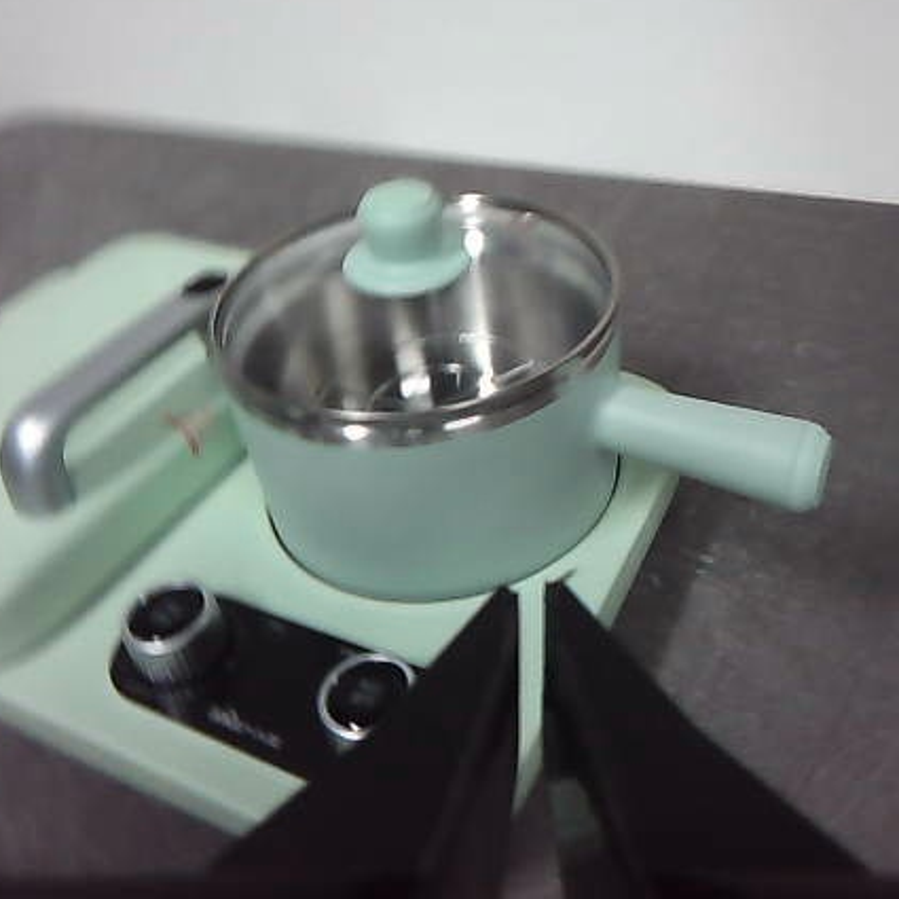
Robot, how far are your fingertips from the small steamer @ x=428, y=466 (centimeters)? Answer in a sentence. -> From the fingertips, the distance to the small steamer @ x=428, y=466 comes to 20.0 cm.
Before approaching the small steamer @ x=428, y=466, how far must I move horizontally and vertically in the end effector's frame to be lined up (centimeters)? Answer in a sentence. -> In the gripper frame, pointing the fingers straight at the small steamer @ x=428, y=466 calls for a shift of 3.4 cm left and 6.8 cm down.
